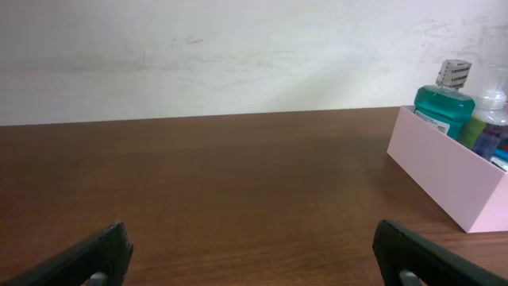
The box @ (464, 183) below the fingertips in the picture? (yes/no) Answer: no
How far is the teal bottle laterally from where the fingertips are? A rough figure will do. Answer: right 10 in
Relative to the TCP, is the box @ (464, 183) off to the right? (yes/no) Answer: yes
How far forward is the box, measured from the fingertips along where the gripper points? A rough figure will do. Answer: 7 in
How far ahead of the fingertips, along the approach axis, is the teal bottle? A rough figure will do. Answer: 11 in
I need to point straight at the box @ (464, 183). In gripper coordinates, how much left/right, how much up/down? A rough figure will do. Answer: right 10 in / down 4 in
